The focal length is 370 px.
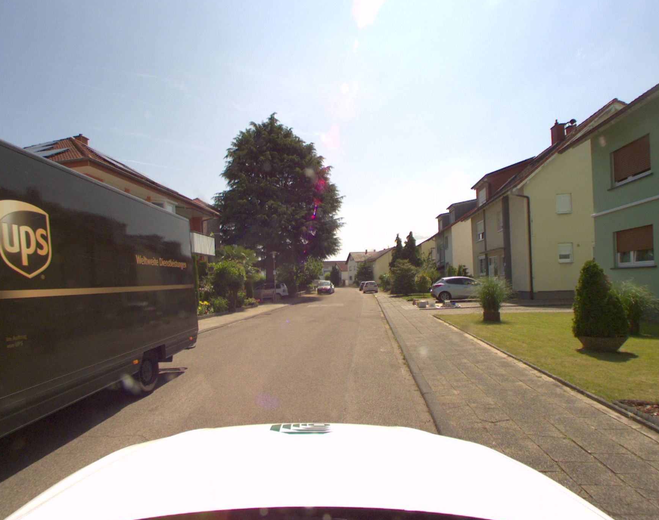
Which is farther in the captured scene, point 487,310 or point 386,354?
point 487,310

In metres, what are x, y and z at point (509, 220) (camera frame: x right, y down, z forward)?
(10.92, -2.32, 23.95)

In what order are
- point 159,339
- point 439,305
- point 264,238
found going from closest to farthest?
1. point 159,339
2. point 439,305
3. point 264,238

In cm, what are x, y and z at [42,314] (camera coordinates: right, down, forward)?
(-261, 49, 308)

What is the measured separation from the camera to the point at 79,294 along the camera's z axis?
3.57m

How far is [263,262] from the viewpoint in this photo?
41.6 m

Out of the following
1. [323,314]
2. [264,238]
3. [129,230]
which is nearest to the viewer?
[129,230]

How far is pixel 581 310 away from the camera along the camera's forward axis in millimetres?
7367

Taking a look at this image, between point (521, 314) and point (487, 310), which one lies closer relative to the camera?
point (487, 310)

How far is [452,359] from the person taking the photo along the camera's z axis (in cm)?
683

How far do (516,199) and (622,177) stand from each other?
9606mm

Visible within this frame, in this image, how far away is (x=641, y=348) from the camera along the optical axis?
24.3 ft

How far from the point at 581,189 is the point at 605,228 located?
8.61 metres

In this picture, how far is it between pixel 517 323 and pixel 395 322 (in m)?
3.80

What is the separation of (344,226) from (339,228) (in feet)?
2.37

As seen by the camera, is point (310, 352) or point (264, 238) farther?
point (264, 238)

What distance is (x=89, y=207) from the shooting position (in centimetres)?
408

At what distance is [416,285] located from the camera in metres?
28.8

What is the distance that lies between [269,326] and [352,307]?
9069 millimetres

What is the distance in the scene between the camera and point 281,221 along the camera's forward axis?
32261 mm

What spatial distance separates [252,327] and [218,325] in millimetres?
2128

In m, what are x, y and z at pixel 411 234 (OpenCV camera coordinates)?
(10.89, -3.35, 51.85)

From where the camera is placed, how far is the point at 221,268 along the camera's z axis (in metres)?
19.7
